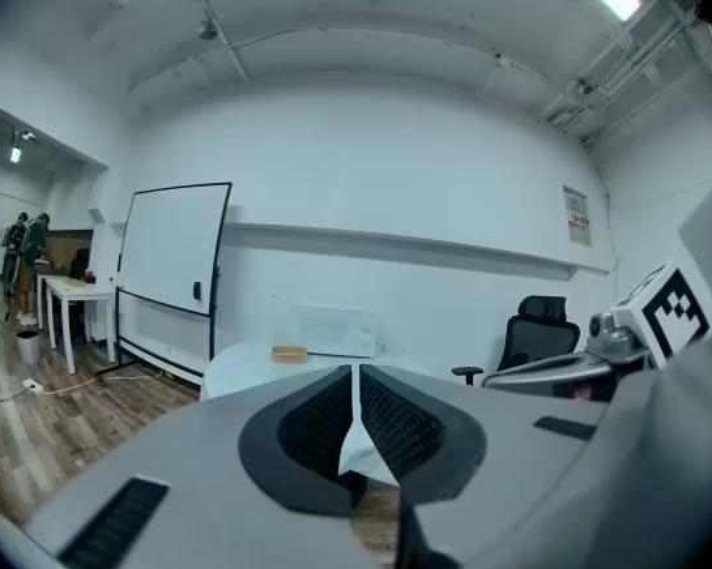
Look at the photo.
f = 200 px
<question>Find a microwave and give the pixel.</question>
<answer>333,328</answer>
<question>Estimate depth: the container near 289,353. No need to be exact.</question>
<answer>0.9 m</answer>
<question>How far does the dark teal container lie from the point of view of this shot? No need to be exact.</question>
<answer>Not found</answer>
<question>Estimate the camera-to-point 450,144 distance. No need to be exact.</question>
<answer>1.2 m</answer>
